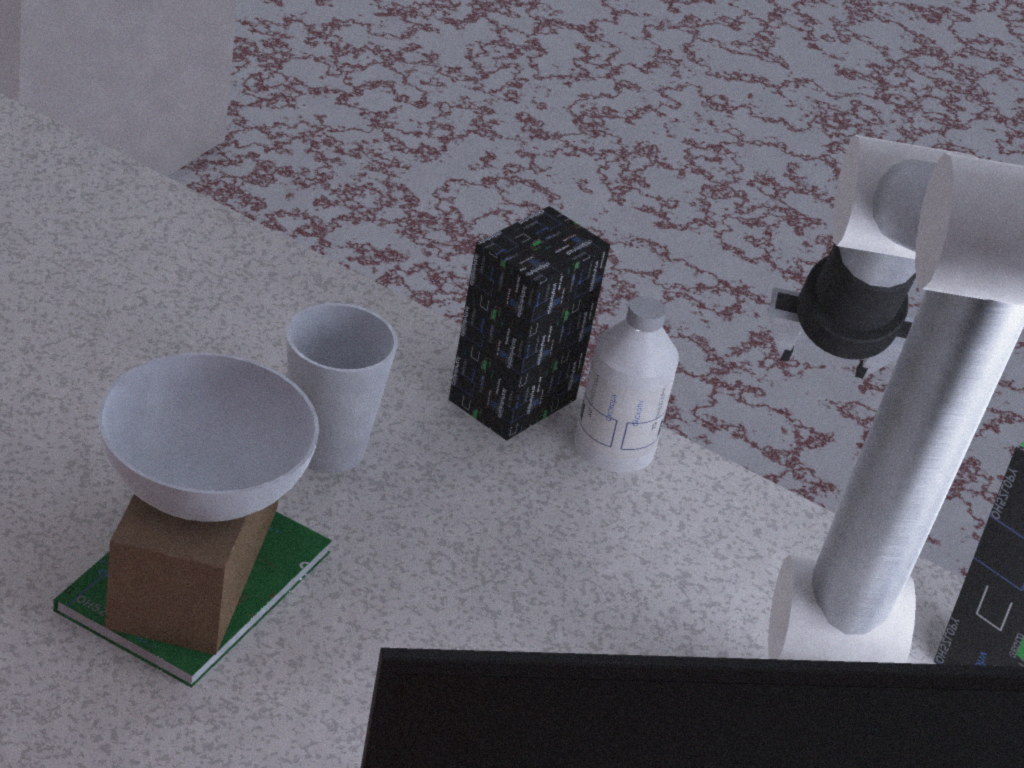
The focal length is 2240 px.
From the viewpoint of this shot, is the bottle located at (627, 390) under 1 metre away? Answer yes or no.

no

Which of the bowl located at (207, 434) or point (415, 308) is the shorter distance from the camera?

the bowl located at (207, 434)

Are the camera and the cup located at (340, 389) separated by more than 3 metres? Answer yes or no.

no

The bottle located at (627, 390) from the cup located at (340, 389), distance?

about 0.24 metres

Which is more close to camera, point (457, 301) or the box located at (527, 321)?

the box located at (527, 321)

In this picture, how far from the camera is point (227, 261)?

about 1.99 metres

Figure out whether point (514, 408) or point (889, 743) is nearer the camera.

point (889, 743)

